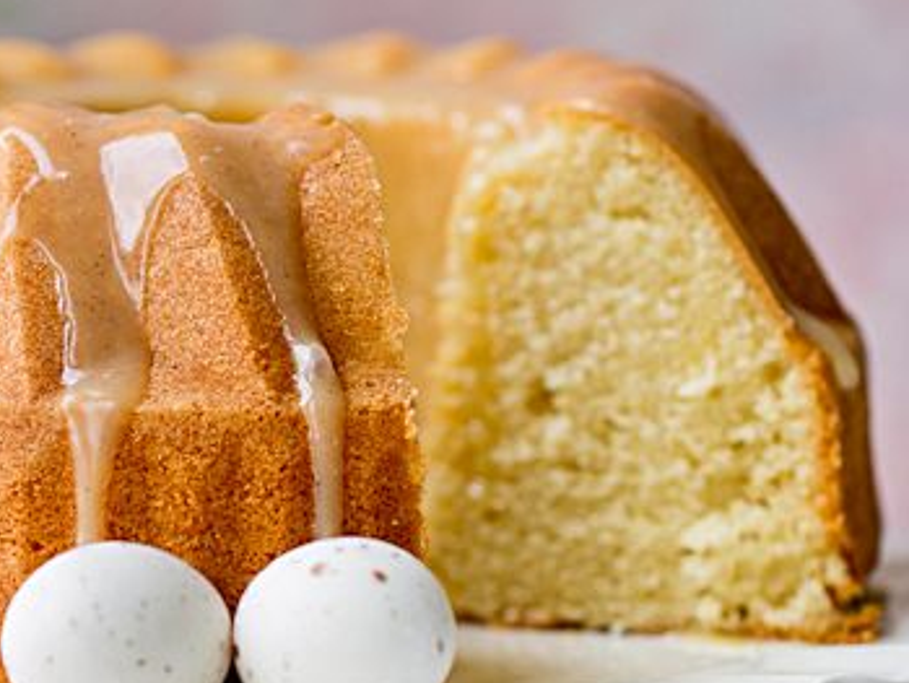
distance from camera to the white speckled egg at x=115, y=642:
0.745 meters
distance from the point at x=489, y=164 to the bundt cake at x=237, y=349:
0.096 meters
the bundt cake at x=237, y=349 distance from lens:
0.798 meters
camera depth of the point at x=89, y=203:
0.807 meters
